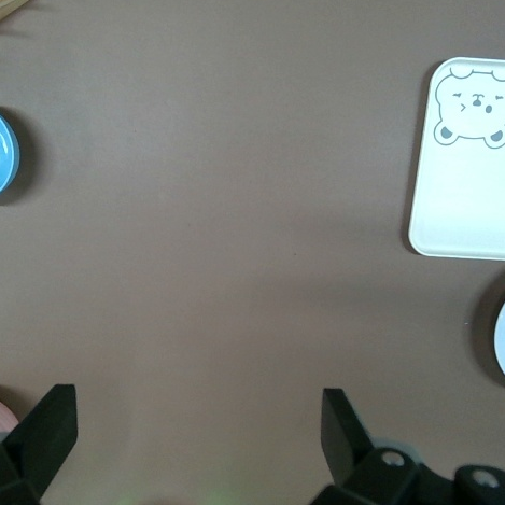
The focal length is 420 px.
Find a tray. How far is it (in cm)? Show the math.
Location: (489, 200)
Endpoints: (487, 259), (498, 60)
Size in pixels = sqrt((498 - 487)**2 + (259 - 60)**2) = 199 px
Physical size ~ 27.0 cm
Distance = focal length * physical size / size in pixels = 420 * 27.0 / 199 = 57.0 cm
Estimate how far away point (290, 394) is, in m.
0.64
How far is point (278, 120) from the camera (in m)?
0.57
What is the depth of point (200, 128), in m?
0.57
